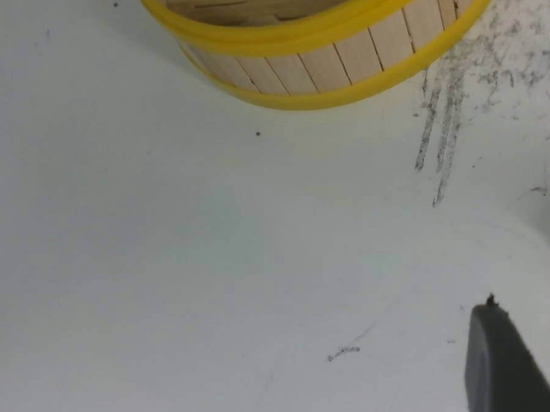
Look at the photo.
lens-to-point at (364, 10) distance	25.6 centimetres
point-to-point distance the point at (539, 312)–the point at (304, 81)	16.3 centimetres
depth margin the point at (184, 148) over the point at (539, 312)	11.7 centimetres
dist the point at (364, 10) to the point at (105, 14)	25.1 centimetres
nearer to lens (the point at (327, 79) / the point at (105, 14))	The point at (327, 79)
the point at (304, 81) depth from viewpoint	29.8 centimetres
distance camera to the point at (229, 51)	28.9 centimetres
